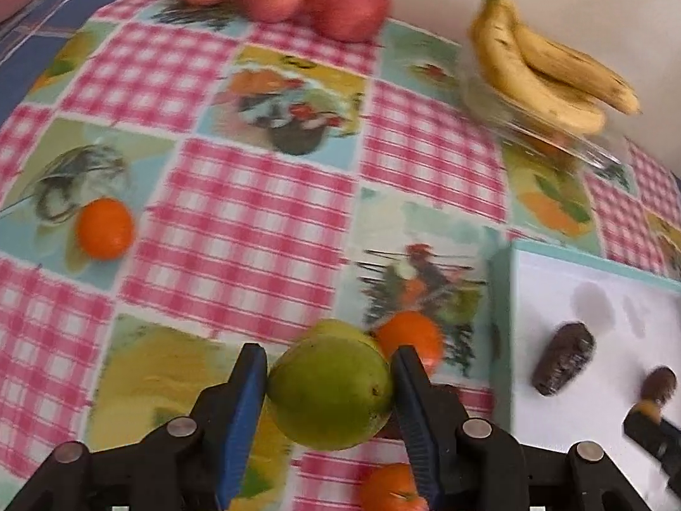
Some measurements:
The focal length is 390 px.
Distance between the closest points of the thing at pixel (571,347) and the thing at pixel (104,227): 25.5 cm
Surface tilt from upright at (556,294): 89°
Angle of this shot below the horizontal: 62°
